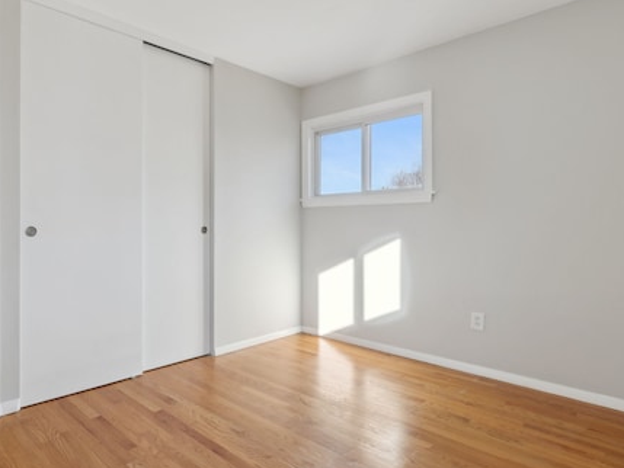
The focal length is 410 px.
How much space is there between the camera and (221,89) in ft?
11.1

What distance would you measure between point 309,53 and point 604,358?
2.91 m

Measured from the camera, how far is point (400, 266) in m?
3.48

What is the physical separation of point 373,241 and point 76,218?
7.78 ft

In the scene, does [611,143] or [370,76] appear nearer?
[611,143]

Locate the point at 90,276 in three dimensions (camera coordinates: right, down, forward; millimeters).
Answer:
(-1454, 281, 2507)

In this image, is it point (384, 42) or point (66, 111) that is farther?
point (384, 42)

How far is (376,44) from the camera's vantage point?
3196 mm

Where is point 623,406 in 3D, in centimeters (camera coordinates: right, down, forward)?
(178, 100, 261)

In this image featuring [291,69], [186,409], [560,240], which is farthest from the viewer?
[291,69]

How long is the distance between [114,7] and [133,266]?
1727 mm

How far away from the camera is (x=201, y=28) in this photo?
9.27 feet

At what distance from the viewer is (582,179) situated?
2720 millimetres

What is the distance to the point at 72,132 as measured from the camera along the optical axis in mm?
2391

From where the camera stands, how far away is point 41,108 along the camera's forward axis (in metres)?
2.25

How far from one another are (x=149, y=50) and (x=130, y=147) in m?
0.80

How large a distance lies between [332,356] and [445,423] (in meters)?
1.24

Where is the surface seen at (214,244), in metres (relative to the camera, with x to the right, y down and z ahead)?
(-0.83, 0.09, 3.34)

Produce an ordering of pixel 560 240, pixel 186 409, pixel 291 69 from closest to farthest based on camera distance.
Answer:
1. pixel 186 409
2. pixel 560 240
3. pixel 291 69

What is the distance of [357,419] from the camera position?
2.32 metres

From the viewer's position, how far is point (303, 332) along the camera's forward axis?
4179 millimetres

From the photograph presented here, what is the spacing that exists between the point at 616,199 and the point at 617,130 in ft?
1.35

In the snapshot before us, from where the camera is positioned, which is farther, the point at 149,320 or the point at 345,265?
the point at 345,265
